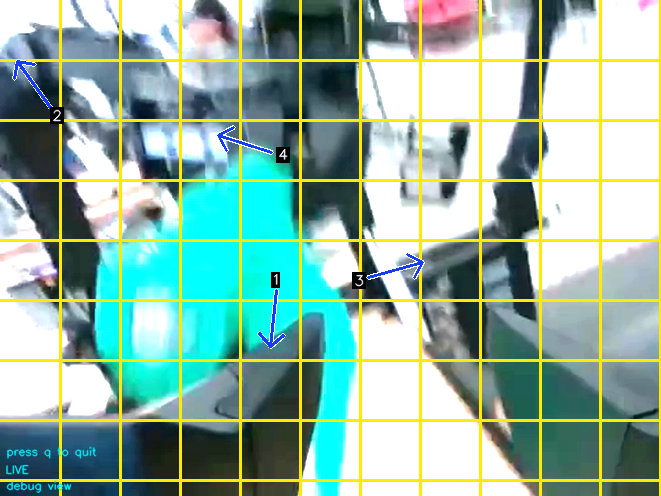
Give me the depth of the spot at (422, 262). 26.1 inches.
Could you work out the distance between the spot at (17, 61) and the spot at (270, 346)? 17.0 inches.
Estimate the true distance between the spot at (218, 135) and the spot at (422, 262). 18.7 inches.
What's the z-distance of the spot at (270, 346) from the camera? 3.2 inches.
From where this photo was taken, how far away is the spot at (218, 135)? 9.4 inches.
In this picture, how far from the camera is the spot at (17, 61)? 15.3 inches.
